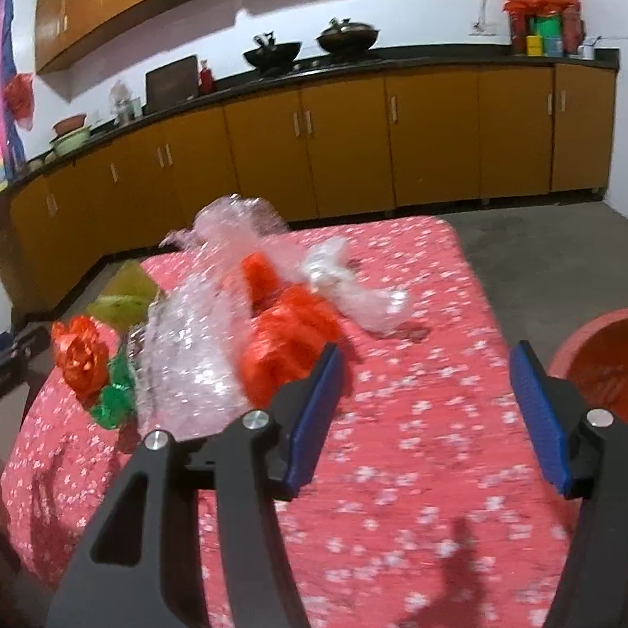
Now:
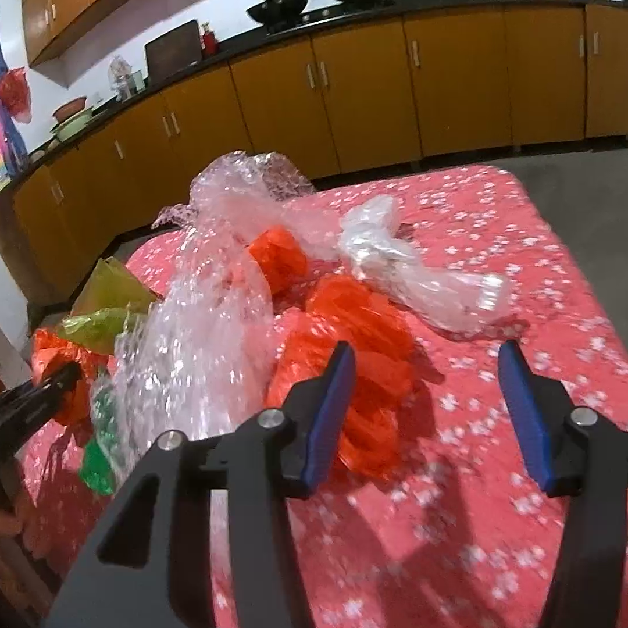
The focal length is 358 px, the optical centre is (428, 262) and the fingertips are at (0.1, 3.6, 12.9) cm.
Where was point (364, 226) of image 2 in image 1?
[320, 256]
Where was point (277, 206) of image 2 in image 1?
[258, 239]
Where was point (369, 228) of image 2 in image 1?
[323, 258]
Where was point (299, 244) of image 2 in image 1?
[273, 268]
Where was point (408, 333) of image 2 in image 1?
[343, 331]
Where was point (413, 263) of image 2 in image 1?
[350, 283]
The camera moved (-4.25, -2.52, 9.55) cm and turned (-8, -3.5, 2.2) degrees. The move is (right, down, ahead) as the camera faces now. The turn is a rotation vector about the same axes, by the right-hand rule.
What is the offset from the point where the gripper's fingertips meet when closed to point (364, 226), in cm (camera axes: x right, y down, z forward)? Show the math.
Same point in image 1: (320, 256)
Lens distortion: too large to triangulate
Depth: about 26.9 cm
Right of the camera = (x - centre x) * depth / focal length = (364 - 428) * 26.9 / 358 = -4.8 cm
Down from the camera = (y - centre y) * depth / focal length = (226 - 262) * 26.9 / 358 = -2.7 cm
Offset = (right, down, depth) - fingertips = (-4.8, -2.7, 26.9) - (0.1, 3.6, 12.9) = (-4.9, -6.3, 14.0) cm
Would closing now pinch that exact spot? no
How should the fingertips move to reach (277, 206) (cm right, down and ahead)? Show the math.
Same point in image 1: (258, 239)
Lens distortion: too large to triangulate
Depth: about 24.9 cm
Right of the camera: about -11.3 cm
Down from the camera: about -4.2 cm
Offset = (right, down, depth) - fingertips = (-11.3, -4.2, 24.9) - (0.1, 3.6, 12.9) = (-11.4, -7.8, 12.0) cm
Would closing now pinch that exact spot? no
